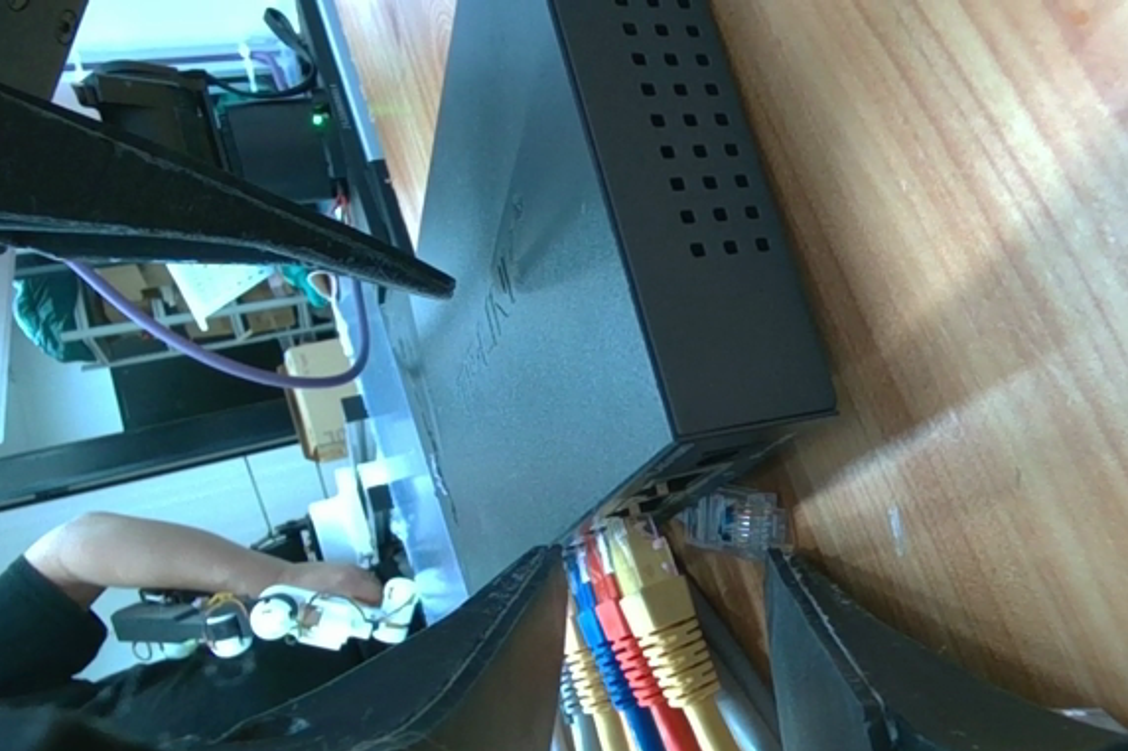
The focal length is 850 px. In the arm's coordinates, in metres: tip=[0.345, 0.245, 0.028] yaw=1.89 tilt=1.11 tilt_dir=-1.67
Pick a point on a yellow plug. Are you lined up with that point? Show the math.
Yellow plug: pixel (653, 572)
Where the gripper would land if lowered vertically: (729, 549)
Gap right in the image ≈ -0.010 m
Gap up in the image ≈ -0.008 m
Image right, in the arm's axes = (cos(yaw), sin(yaw)) = (cos(1.89), sin(1.89)) = (-0.314, 0.949)
Image up, in the arm's axes = (-sin(yaw), cos(yaw)) = (-0.949, -0.314)
Move = gap right × image right + gap up × image up = -0.010 × (-0.314, 0.949) + (-0.008) × (-0.949, -0.314) = (0.011, -0.007) m
Goal = tip + move = (0.345, 0.245) + (0.011, -0.007) = (0.356, 0.238) m
Length of the move = √(0.011² + (-0.007)²) = 0.013 m
Lined up (within 0.02 m)? 0.013 < 0.02, so yes
